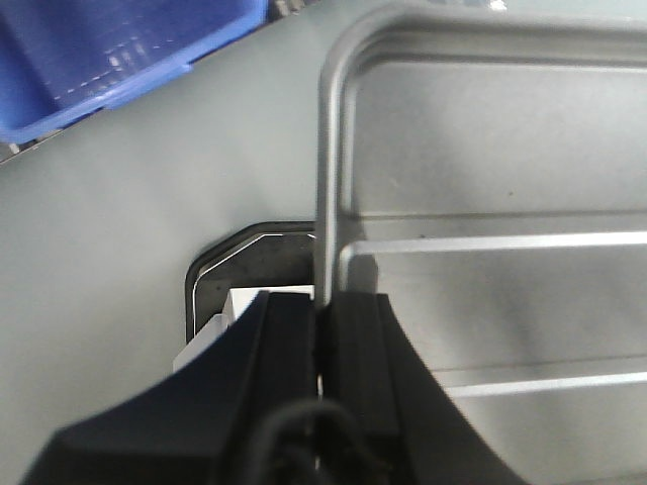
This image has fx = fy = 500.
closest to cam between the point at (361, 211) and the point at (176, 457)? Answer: point at (176, 457)
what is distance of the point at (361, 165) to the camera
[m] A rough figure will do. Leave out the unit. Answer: 0.14
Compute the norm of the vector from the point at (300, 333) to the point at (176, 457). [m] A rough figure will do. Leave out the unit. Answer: 0.05
